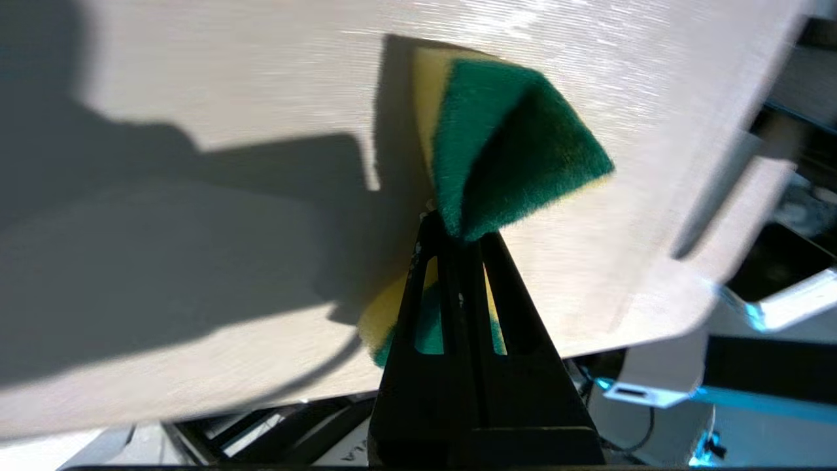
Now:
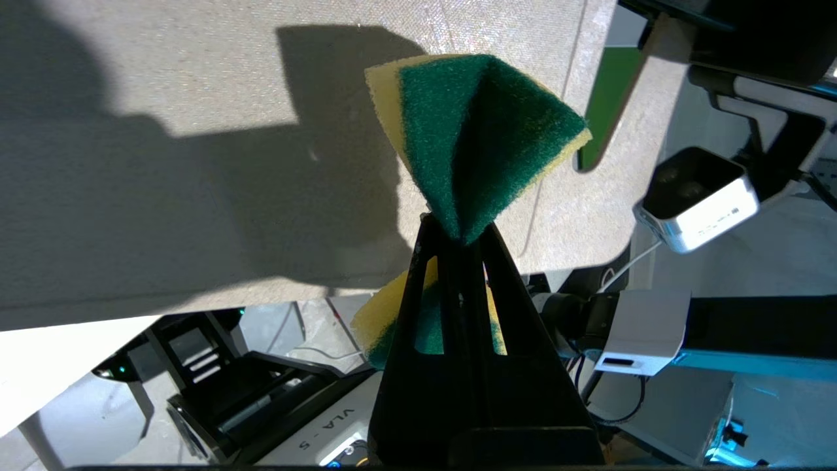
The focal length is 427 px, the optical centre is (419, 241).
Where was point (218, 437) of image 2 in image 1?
[221, 456]
